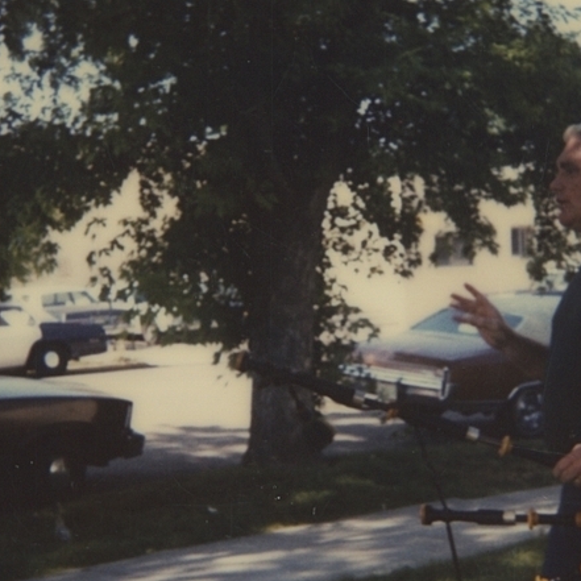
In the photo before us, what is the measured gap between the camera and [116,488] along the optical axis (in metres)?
7.84

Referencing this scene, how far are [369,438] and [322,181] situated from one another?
415cm

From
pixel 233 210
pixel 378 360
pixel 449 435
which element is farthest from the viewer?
pixel 378 360

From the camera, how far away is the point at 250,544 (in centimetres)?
701

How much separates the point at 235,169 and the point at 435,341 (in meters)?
3.83

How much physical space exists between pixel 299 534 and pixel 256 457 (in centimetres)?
56

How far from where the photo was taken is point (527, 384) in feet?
34.6

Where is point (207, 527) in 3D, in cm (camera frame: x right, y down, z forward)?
(-50, 144, 732)

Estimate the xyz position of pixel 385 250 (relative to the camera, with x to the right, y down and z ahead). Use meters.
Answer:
(0.56, -0.23, 7.06)

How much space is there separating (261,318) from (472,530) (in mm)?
1973

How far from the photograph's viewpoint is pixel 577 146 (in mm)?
2834

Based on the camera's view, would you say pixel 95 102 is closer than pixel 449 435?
No

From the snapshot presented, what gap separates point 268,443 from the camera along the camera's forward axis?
7269mm

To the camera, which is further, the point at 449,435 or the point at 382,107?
the point at 382,107

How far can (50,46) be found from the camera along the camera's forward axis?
20.5ft

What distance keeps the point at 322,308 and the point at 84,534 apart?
7.13ft

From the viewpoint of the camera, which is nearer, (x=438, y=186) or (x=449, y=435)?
(x=449, y=435)

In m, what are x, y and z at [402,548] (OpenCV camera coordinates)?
(0.64, 1.48, 6.87)

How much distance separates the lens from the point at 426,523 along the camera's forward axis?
7.41 feet

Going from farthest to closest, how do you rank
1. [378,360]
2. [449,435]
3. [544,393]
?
[378,360] > [544,393] > [449,435]

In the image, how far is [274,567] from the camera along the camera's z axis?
6.47 meters

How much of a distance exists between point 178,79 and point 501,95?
176cm

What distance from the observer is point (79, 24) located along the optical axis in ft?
19.9
